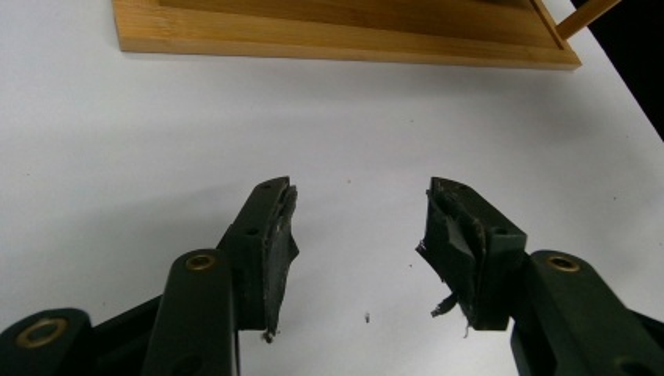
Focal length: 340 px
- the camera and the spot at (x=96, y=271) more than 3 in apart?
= yes
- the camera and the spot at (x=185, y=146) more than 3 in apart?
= yes
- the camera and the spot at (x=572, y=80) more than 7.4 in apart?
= yes
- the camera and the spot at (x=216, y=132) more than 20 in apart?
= no
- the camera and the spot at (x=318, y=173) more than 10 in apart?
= no
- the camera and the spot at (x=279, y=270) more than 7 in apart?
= no
